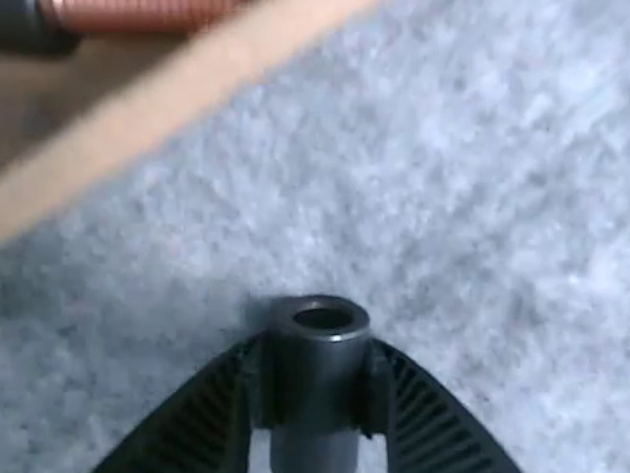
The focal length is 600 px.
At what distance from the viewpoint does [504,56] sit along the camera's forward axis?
3.86 inches

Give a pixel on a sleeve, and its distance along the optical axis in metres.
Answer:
[315,435], 0.112 metres

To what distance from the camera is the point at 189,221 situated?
0.376 ft

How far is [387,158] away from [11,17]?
0.201 feet

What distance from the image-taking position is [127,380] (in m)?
0.13

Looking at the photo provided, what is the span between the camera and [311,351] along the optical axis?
10.5 cm

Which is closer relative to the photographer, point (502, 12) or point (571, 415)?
point (502, 12)

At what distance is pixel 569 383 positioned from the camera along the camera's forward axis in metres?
0.12

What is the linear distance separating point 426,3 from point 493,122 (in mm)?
23

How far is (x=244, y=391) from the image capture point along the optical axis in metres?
0.10

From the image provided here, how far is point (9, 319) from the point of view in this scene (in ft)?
0.41

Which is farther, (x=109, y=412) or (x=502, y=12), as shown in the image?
(x=109, y=412)

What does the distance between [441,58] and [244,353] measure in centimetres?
6.4

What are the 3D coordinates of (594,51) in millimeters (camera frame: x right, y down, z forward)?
(46, -30, 96)

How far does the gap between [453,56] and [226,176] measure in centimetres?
4.5

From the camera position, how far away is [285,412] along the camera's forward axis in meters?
0.11

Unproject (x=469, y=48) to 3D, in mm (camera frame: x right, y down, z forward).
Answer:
(26, -31, 98)
